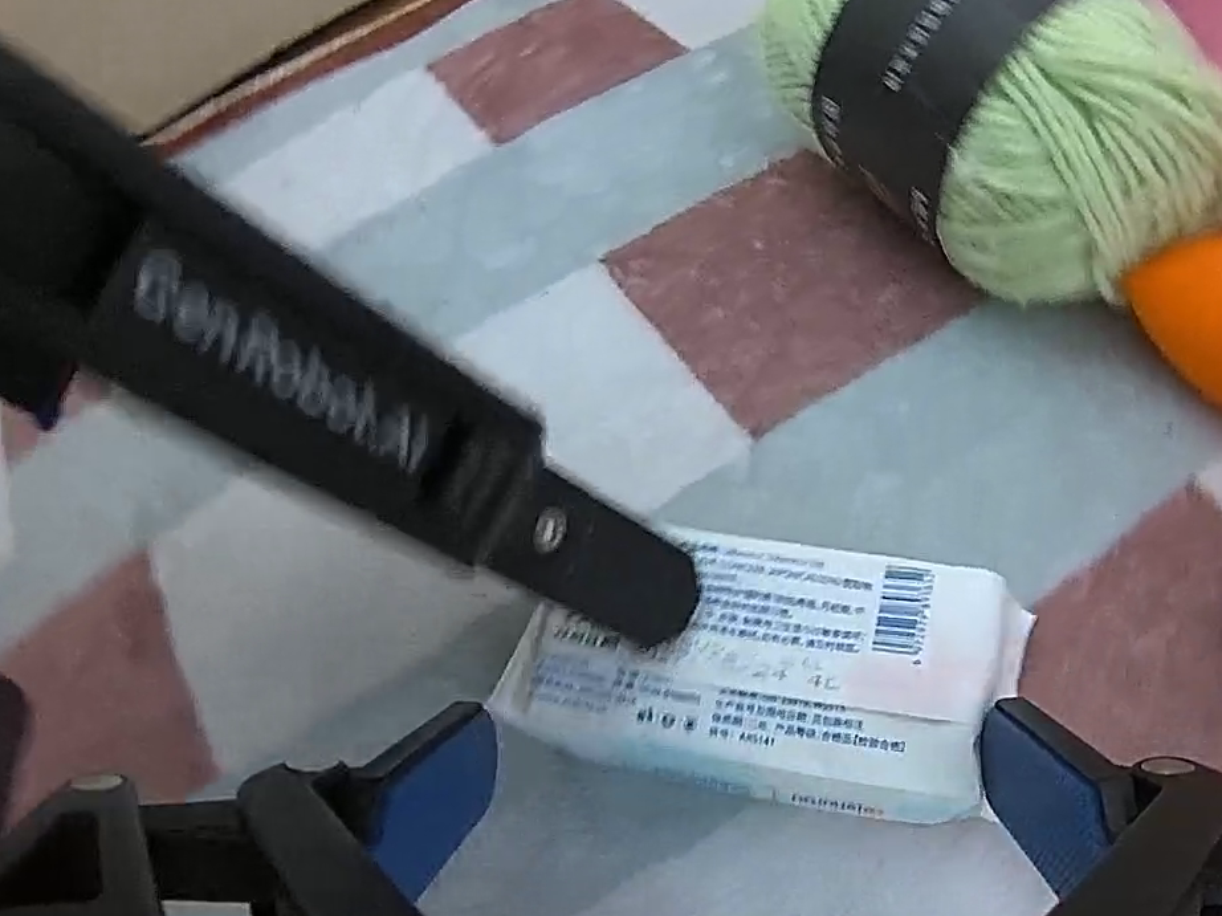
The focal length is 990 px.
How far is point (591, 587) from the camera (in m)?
0.133
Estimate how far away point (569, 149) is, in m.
0.271
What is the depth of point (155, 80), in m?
0.307
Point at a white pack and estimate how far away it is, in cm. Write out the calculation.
Position in the image: (829, 679)
Edges: (742, 794), (778, 542)
Apparent size = √((778 − 742)² + (794 − 542)²) = 255 px
Physical size ≈ 4.3 cm
Distance = focal length × physical size / apparent size = 990 × 4.3 / 255 = 16.7 cm
